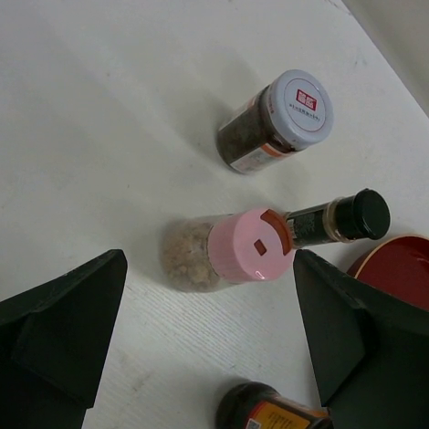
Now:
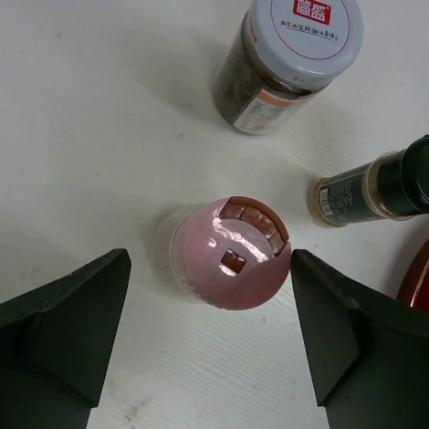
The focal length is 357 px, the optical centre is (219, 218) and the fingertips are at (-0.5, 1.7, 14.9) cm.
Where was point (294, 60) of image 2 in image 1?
[295, 129]
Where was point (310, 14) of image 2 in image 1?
[305, 102]
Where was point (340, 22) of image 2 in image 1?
[321, 110]
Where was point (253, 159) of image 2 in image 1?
[240, 191]
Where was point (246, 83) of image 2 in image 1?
[255, 137]
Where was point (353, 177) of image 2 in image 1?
[315, 211]
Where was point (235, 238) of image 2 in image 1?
[264, 234]
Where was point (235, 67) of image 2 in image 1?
[248, 124]
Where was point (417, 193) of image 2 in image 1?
[362, 223]
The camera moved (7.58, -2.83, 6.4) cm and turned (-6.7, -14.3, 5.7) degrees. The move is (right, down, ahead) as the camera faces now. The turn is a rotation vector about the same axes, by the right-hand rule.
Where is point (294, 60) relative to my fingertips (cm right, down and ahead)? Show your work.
In image 1: (295, 129)
Lens distortion: small
Without the rotation = (295, 129) rotated by (6.7, 14.3, -5.7) degrees = (388, 60)
Disparity in x = 388 - 294 = 94 px
Pixels from centre = 388 - 219 = 169 px
Depth = (focal length * move right - pixels from centre * move ahead) / disparity = (357 * 7.58 - 169 * 6.4) / 94 = (2706.06 - 1081.6) / 94 = 1624.46 / 94 = 17.3 cm
Right of the camera = (x - centre x) * depth / focal length = (294 - 219) * 17.3 / 357 = 3.6 cm
Down from the camera = (y - centre y) * depth / focal length = (60 - 218) * 17.3 / 357 = -7.7 cm
From the fingertips = (right, down, depth) - fingertips = (3.6, -7.7, 17.3) - (-0.5, 1.7, 14.9) = (4.1, -9.4, 2.4) cm
Between the fingers? no
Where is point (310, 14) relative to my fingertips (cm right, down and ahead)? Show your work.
In image 1: (305, 102)
Lens distortion: small
Without the rotation = (305, 102) rotated by (6.7, 14.3, -5.7) degrees = (398, 25)
Disparity in x = 398 - 310 = 88 px
Pixels from centre = 398 - 219 = 179 px
Depth = (focal length * move right - pixels from centre * move ahead) / disparity = (357 * 7.58 - 179 * 6.4) / 88 = (2706.06 - 1145.6) / 88 = 1560.46 / 88 = 17.7 cm
Right of the camera ~ 4.6 cm
Down from the camera ~ -10.3 cm
From the fingertips = (right, down, depth) - fingertips = (4.6, -10.3, 17.7) - (-0.5, 1.7, 14.9) = (5.1, -12.0, 2.8) cm
Between the fingers? no
